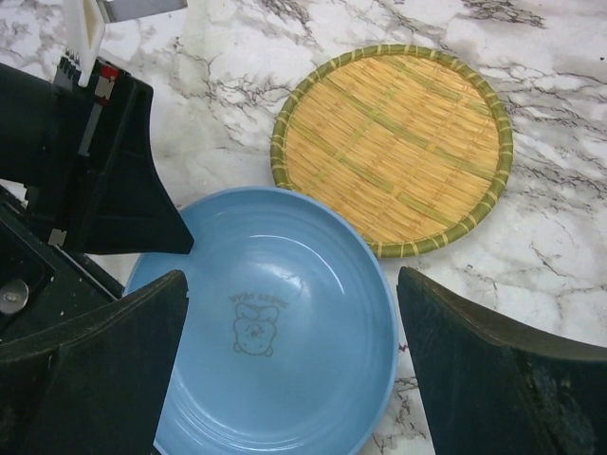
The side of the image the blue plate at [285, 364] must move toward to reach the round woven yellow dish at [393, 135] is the right.
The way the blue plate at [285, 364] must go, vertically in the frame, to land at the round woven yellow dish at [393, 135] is up.
